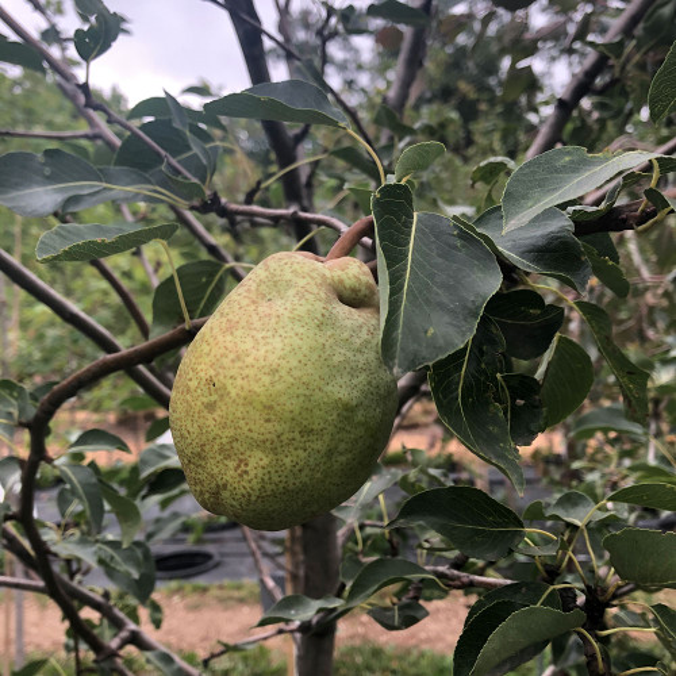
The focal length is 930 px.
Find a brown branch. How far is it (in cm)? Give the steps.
Pixel: (107, 369)
Edges: (29, 422), (207, 318)
Size in the image = sqrt((207 - 29)^2 + (422 - 318)^2) = 206 px
Actual size: about 8.2 cm
Distance from the camera = focal length * actual size / size in the image = 930 * 8.2 / 206 = 37.0 cm
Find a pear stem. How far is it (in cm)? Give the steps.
Pixel: (350, 238)
Edges: (327, 260), (372, 216)
Size in the image = sqrt((372 - 327)^2 + (260 - 216)^2) = 63 px
Actual size: about 2.3 cm
Distance from the camera = focal length * actual size / size in the image = 930 * 2.3 / 63 = 34.0 cm
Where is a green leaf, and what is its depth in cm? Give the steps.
Pixel: (427, 281)
Edges: (406, 185), (437, 358)
Size in the image = sqrt((437 - 406)^2 + (358 - 185)^2) = 176 px
Actual size: about 5.2 cm
Distance from the camera = focal length * actual size / size in the image = 930 * 5.2 / 176 = 27.5 cm
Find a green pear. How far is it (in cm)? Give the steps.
Pixel: (285, 392)
Edges: (242, 522), (331, 260)
Size in the image = sqrt((331 - 242)^2 + (522 - 260)^2) = 277 px
Actual size: about 9.2 cm
Distance from the camera = focal length * actual size / size in the image = 930 * 9.2 / 277 = 30.9 cm
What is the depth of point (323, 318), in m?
0.317
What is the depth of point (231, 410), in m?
0.302
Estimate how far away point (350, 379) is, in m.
0.307
